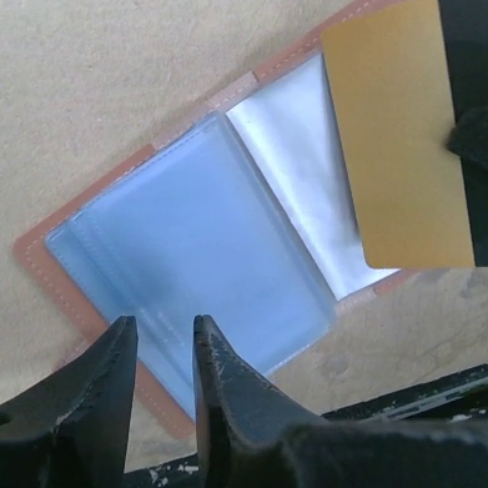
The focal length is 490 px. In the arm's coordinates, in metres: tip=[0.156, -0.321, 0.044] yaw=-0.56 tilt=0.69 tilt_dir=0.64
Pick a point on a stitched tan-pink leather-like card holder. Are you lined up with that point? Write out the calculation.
Stitched tan-pink leather-like card holder: at (197, 271)
Spot straight below the gripper: (145, 301)
Offset right in the picture ≈ 0.018 m
Offset up in the picture ≈ 0.010 m
Picture right, in the arm's axes = (cos(yaw), sin(yaw)) = (cos(-0.56), sin(-0.56)) = (0.847, -0.531)
Picture up, in the arm's axes = (-sin(yaw), cos(yaw)) = (0.531, 0.847)
Move = offset right × picture right + offset up × picture up = 0.018 × (0.847, -0.531) + 0.010 × (0.531, 0.847) = (0.021, -0.001) m
Target = tip + move = (0.156, -0.321) + (0.021, -0.001) = (0.177, -0.322) m
Distance to move = √(0.021² + (-0.001)²) = 0.021 m
Lined up (within 0.02 m)? 0.021 ≥ 0.02, so no
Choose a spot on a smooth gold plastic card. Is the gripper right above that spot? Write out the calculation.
Smooth gold plastic card: at (403, 154)
Spot straight below the gripper: (145, 301)
Offset right in the picture ≈ 0.077 m
Offset up in the picture ≈ 0.052 m
Picture right, in the arm's axes = (cos(yaw), sin(yaw)) = (cos(-0.56), sin(-0.56)) = (0.847, -0.531)
Picture up, in the arm's axes = (-sin(yaw), cos(yaw)) = (0.531, 0.847)
Move = offset right × picture right + offset up × picture up = 0.077 × (0.847, -0.531) + 0.052 × (0.531, 0.847) = (0.093, 0.003) m
Target = tip + move = (0.156, -0.321) + (0.093, 0.003) = (0.249, -0.318) m
Distance to move = √(0.093² + 0.003²) = 0.093 m
Lined up (within 0.02 m)? 0.093 ≥ 0.02, so no
